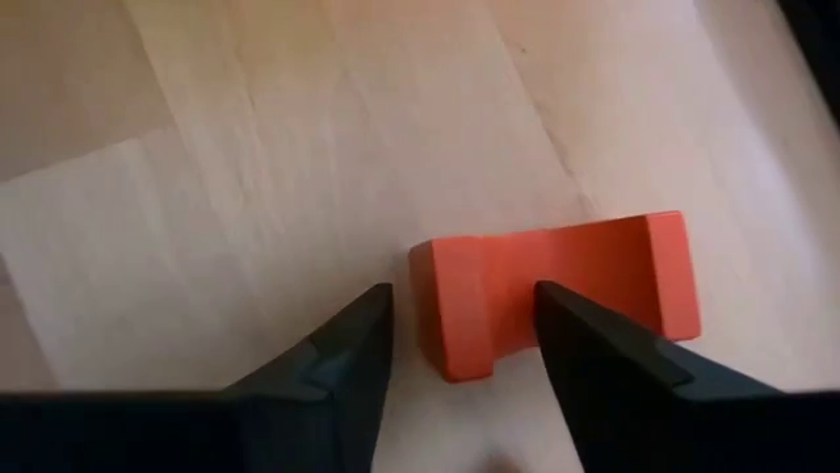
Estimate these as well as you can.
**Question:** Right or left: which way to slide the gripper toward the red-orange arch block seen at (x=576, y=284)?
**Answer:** Right.

